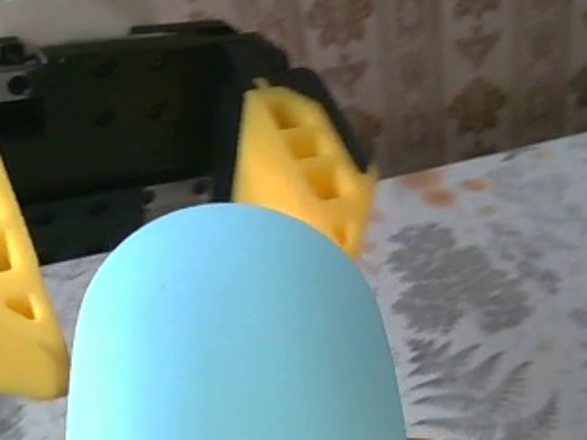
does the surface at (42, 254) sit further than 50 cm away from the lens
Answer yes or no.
No.

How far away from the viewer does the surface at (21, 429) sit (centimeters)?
Somewhere near 54.9 cm.

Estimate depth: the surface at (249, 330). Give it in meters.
It's 0.086 m away.

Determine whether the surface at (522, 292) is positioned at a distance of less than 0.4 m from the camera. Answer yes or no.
No.

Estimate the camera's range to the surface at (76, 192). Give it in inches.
Looks like 8.3 in.

